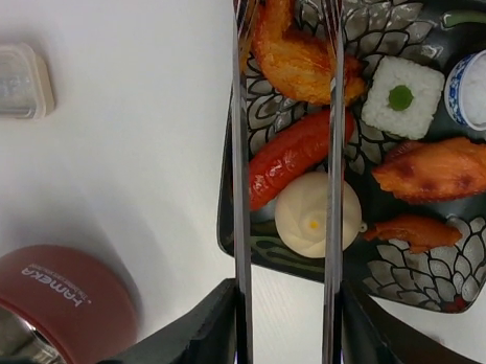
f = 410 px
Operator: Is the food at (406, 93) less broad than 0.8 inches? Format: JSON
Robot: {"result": false}
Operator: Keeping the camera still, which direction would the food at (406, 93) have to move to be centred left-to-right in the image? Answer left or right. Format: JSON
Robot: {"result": "left"}
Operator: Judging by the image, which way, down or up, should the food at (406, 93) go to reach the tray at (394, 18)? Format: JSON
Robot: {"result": "up"}
